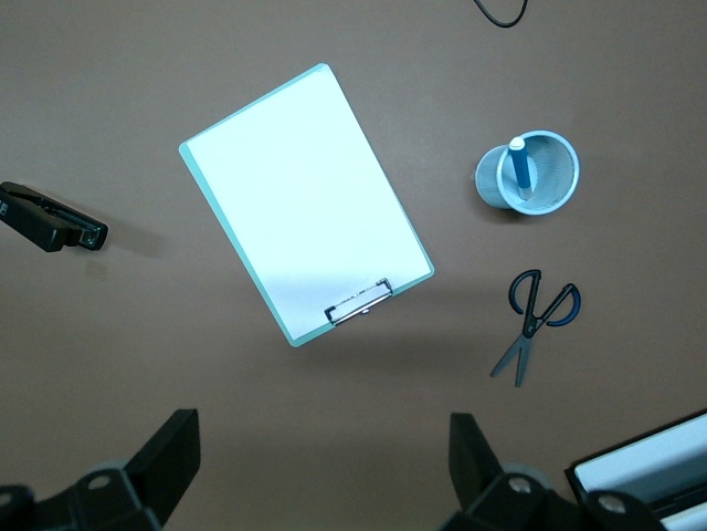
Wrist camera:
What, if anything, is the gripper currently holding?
The gripper is not holding anything.

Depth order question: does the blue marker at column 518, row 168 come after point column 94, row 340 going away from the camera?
No.

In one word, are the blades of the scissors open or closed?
Open

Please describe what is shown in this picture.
The picture shows a clipboard with blank white paper, a pair of scissors, a mesh cup containing a marker, a black stapler and a partly visible black-edged object with white panels on a plain brownish-grey surface, with two black gripper fingers at the bottom edge.

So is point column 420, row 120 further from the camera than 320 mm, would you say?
Yes.

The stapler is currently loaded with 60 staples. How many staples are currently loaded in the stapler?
The stapler is currently loaded with 60 staples.

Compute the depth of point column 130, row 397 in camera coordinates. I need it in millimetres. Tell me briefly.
About 603 mm from the camera.

